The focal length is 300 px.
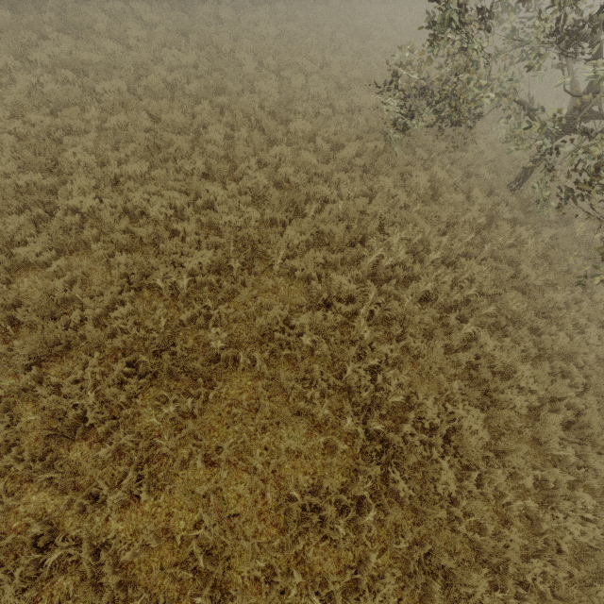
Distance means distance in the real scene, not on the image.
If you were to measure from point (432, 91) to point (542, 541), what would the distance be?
10976mm

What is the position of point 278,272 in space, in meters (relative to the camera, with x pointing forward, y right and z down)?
(7.11, -0.54, -0.70)

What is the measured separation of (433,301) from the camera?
7109 millimetres

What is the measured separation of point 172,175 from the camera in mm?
7887

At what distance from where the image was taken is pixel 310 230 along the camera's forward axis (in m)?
7.61

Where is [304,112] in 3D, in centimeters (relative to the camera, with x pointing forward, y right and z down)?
(1111, 9, -696)

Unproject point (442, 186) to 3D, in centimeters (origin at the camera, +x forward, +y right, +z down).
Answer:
(978, 454, -374)

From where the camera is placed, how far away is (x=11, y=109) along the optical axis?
8.21 metres

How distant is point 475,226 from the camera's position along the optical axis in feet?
29.8

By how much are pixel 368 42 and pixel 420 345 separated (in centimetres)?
1762

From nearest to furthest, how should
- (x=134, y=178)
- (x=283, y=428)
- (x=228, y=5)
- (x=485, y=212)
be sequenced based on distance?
(x=283, y=428) < (x=134, y=178) < (x=485, y=212) < (x=228, y=5)

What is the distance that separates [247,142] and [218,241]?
14.2 ft

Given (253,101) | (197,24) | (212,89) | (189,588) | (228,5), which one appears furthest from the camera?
(228,5)

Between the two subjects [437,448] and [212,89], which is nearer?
[437,448]

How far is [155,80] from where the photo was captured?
9648mm

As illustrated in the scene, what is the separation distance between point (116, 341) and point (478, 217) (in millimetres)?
9636

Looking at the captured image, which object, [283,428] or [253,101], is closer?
[283,428]

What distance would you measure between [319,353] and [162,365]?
2.77 meters

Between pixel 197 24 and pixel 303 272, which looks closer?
pixel 303 272

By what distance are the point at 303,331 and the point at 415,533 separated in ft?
12.0

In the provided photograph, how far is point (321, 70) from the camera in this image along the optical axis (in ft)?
42.4

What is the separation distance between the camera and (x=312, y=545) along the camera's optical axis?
4.37m

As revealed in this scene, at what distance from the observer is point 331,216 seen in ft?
25.9
